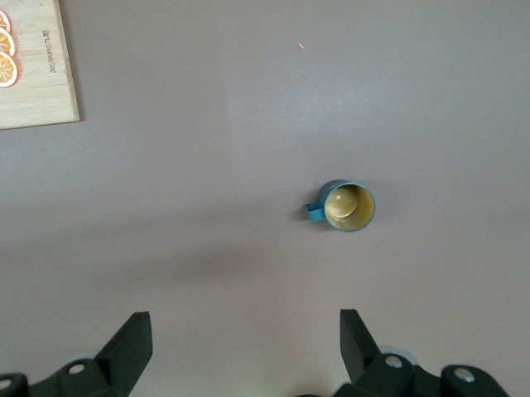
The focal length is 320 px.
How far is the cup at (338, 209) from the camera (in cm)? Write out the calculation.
Actual size ≈ 9.1 cm
Opposite edges: (333, 226), (349, 181)
Size in the image = sqrt((349 - 333)^2 + (226 - 181)^2) = 48 px
Distance from the camera = focal length * actual size / size in the image = 320 * 9.1 / 48 = 60.7 cm
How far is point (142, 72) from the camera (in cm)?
57.4
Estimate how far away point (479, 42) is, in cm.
55.7
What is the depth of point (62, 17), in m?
0.561
